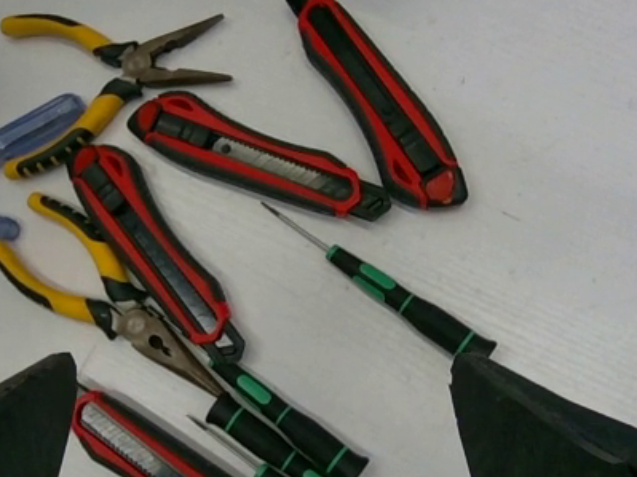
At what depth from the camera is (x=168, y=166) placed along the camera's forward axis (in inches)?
14.46

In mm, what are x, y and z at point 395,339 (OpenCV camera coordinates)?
(39, 52, 328)

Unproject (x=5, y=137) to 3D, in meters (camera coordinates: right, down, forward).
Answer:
(-0.190, -0.062, 0.371)

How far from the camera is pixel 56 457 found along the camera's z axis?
13.1cm

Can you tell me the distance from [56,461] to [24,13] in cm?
36.6

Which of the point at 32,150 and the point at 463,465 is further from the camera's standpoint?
the point at 32,150

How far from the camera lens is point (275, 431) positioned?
0.32 metres

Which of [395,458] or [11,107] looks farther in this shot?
[11,107]

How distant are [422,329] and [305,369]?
0.06 metres

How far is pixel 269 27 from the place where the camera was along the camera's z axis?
382 mm

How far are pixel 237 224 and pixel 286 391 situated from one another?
0.10 metres

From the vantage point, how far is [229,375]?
32.4 cm

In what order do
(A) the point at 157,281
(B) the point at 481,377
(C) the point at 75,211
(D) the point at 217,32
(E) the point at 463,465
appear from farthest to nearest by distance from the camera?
1. (D) the point at 217,32
2. (C) the point at 75,211
3. (A) the point at 157,281
4. (E) the point at 463,465
5. (B) the point at 481,377

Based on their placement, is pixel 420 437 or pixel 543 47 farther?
pixel 543 47

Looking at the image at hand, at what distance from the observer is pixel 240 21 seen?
38.5 centimetres

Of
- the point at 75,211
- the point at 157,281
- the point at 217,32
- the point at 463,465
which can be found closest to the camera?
the point at 463,465

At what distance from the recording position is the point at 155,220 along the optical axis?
345 millimetres

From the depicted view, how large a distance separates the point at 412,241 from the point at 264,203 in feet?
0.28

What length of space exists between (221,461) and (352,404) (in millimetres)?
75

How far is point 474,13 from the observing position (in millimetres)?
369

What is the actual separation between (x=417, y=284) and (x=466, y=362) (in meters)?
0.19

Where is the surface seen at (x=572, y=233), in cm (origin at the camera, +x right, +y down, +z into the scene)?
(12.9, -0.2, 33.2)

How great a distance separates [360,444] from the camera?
1.039 feet
